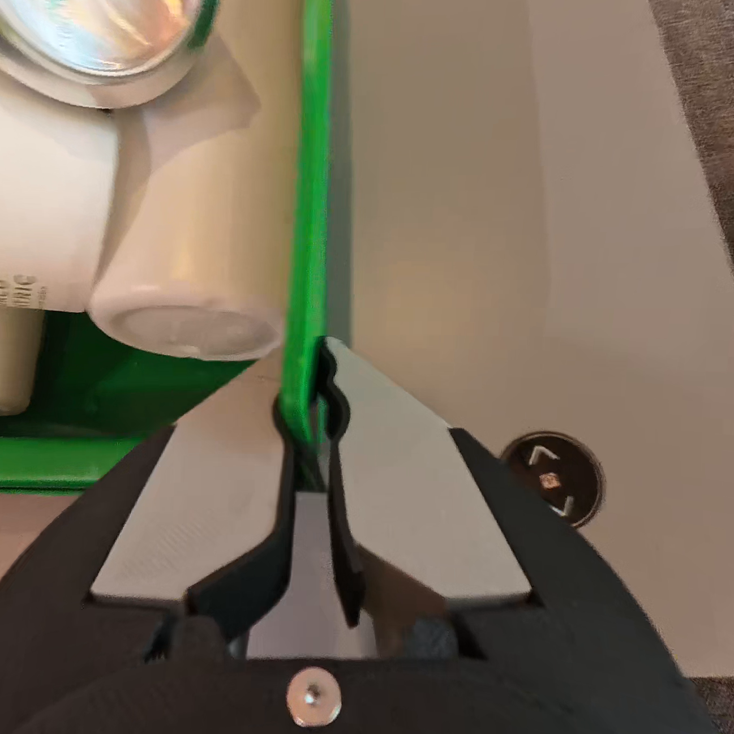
Q: How far does the point at (185, 86) lie from the point of view of this shot?
(A) 5.1in
(B) 2.8in
A: A
Q: Determine whether the point at (394, 296) is positioned farther from the camera than the point at (146, 615).
(A) Yes
(B) No
A: A
Q: Tell me the distance from the camera to the point at (570, 353).
(A) 14.9in
(B) 7.2in
(C) 30.7in
A: B
Q: Where along the depth axis is the point at (353, 640), counting from the camera?
(A) 3.6in
(B) 19.5in
(C) 11.1in
(D) 6.3in
A: D
Q: If I'm looking through this camera, how far away is the point at (496, 494)?
(A) 1.4in
(B) 2.2in
(C) 3.2in
(D) 1.0in
A: C
